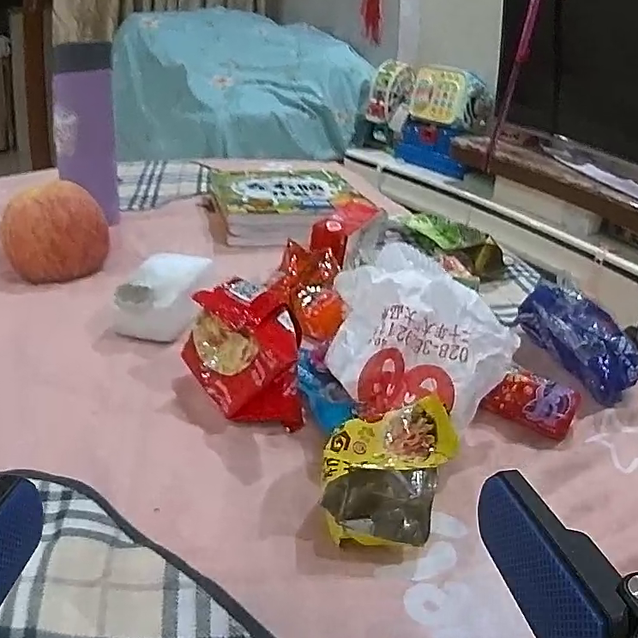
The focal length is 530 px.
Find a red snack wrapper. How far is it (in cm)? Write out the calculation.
Position in the image: (241, 347)
Edge pixels: (236, 278), (244, 421)
Span in pixels = √((244 - 236)² + (421 - 278)²) = 143 px
Actual span ≈ 7.7 cm
Depth = focal length × actual span / span in pixels = 530 × 7.7 / 143 = 28.5 cm
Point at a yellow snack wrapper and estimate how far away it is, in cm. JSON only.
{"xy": [379, 467], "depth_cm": 19.8}
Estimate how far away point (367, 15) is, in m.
1.804
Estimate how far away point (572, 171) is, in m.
1.182
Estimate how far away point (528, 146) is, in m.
1.374
